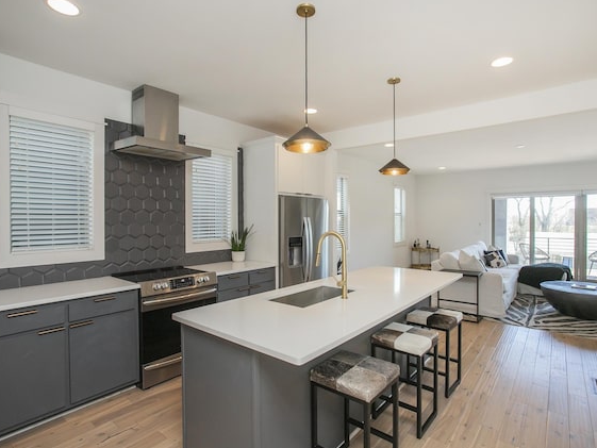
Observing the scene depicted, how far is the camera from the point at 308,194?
14.5 ft

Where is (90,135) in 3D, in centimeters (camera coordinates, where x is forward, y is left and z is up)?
(308, 185, 79)

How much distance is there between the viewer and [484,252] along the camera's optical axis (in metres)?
6.73

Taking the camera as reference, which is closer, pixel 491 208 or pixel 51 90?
pixel 51 90

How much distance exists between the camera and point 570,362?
3295mm

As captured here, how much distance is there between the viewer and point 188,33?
7.50 feet

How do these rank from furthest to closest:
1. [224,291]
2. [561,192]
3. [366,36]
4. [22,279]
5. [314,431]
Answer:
[561,192] → [224,291] → [22,279] → [366,36] → [314,431]

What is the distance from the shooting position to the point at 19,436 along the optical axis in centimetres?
230

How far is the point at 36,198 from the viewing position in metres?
2.78

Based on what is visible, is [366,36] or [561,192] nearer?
[366,36]

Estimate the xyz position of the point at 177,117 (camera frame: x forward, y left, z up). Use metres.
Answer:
(3.35, 1.18, 1.04)

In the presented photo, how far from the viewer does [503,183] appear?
7783 millimetres

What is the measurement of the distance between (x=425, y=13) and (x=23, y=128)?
305 cm

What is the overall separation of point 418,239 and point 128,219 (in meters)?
7.60

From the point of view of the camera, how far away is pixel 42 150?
2.82 metres

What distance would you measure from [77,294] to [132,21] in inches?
74.5

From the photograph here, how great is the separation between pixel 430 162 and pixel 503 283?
9.55 feet

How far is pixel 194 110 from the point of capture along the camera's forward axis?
3842mm

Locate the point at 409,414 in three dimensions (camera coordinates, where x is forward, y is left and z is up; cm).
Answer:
(248, -82, -141)

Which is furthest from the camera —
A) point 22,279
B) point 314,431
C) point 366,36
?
point 22,279

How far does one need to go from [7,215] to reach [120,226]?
2.65 feet

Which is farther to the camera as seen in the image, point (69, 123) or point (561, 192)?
point (561, 192)

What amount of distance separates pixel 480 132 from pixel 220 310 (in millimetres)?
4273
